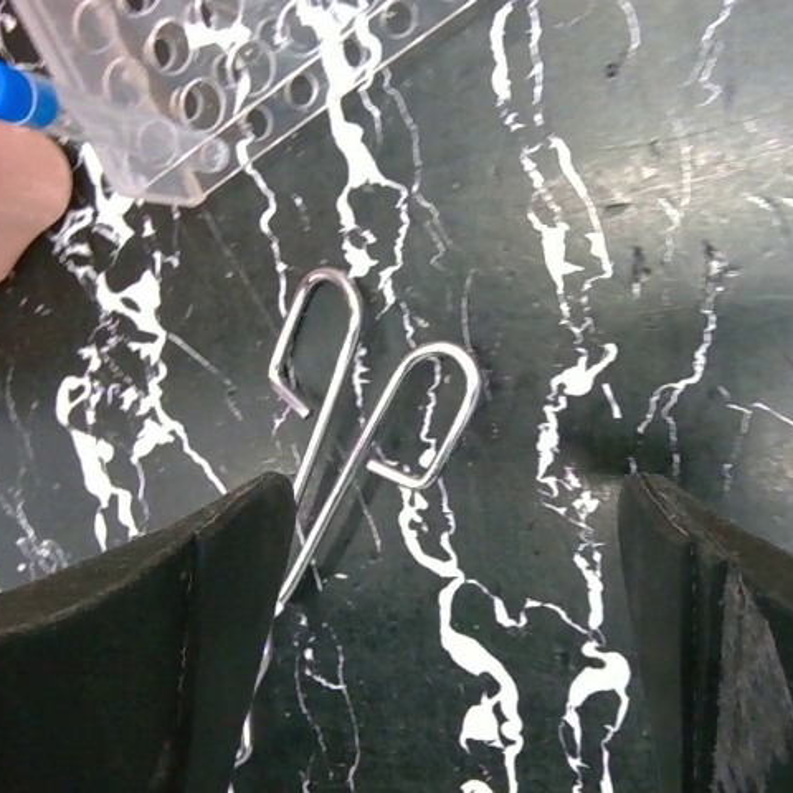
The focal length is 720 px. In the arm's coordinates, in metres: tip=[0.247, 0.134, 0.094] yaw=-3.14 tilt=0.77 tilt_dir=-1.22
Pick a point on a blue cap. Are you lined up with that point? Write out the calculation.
Blue cap: at (9, 94)
Spot straight below the gripper: (542, 418)
Offset right in the picture ≈ -0.103 m
Offset up in the picture ≈ 0.083 m
Picture right, in the arm's axes = (cos(yaw), sin(yaw)) = (cos(-3.14), sin(-3.14)) = (-1.000, -0.002)
Picture up, in the arm's axes = (-sin(yaw), cos(yaw)) = (0.002, -1.000)
Move = offset right × picture right + offset up × picture up = -0.103 × (-1.000, -0.002) + 0.083 × (0.002, -1.000) = (0.103, -0.083) m
Goal = tip + move = (0.247, 0.134) + (0.103, -0.083) = (0.350, 0.051) m
Distance to move = √(0.103² + (-0.083)²) = 0.132 m
Lined up (within 0.02 m)? 0.132 ≥ 0.02, so no
